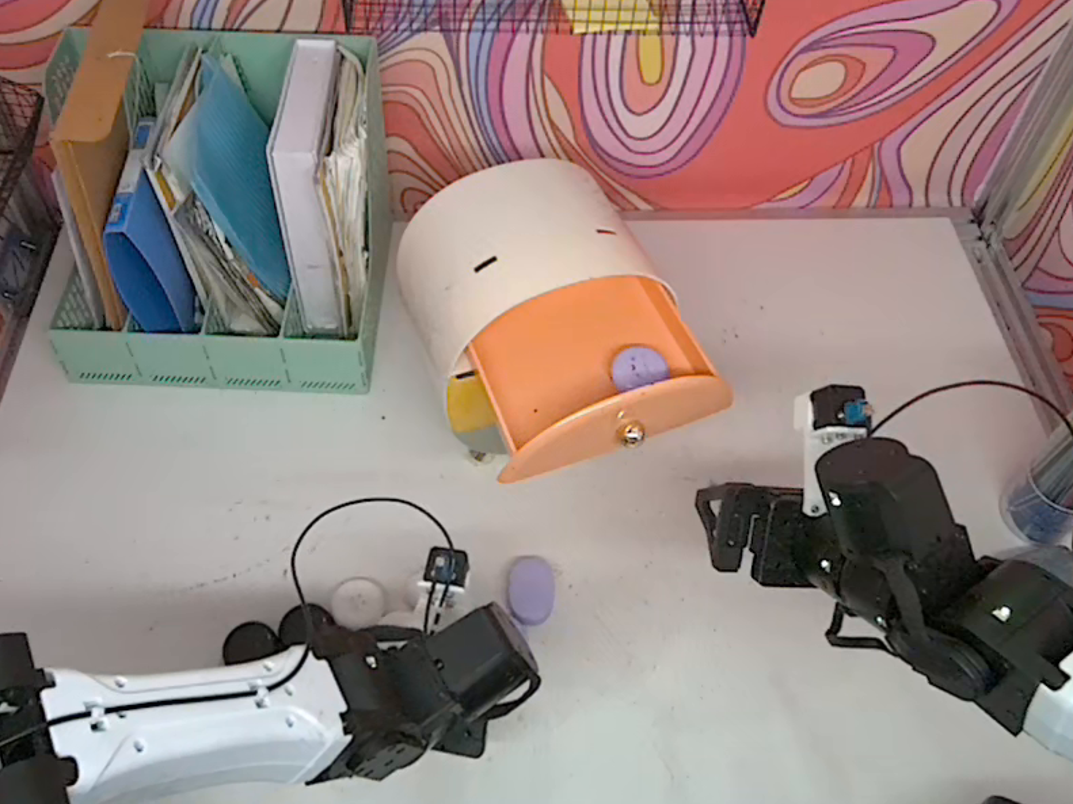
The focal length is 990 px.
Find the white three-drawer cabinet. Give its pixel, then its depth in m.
(476, 248), 0.921 m
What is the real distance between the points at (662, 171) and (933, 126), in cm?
31.6
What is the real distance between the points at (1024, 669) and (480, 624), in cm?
31.6
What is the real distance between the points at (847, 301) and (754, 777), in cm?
55.2
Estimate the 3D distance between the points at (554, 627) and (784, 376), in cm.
38.5
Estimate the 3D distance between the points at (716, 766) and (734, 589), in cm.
16.3
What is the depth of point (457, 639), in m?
0.655
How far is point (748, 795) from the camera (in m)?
0.824
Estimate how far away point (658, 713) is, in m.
0.859
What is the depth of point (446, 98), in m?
1.140
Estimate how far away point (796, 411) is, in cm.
73.8
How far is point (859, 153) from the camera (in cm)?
120.7
